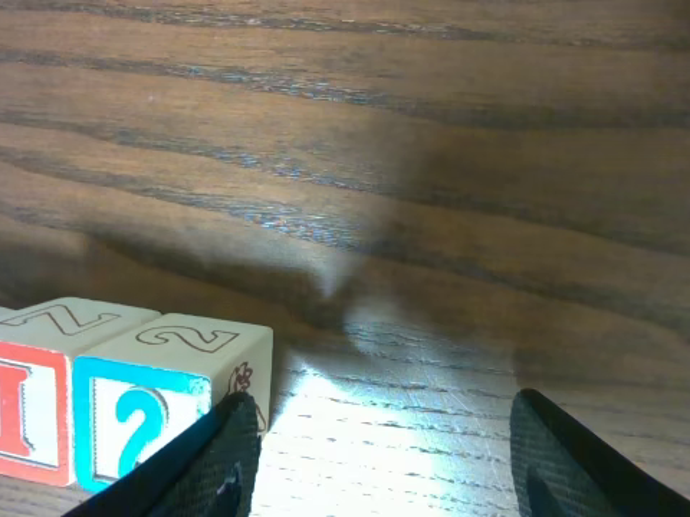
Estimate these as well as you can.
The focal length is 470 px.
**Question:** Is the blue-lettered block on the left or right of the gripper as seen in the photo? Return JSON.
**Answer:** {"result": "left"}

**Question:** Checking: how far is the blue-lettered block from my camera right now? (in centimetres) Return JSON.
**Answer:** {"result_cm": 8.7}

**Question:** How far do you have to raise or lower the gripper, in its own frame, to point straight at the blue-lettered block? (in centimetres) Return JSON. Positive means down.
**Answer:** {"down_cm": -1.5}

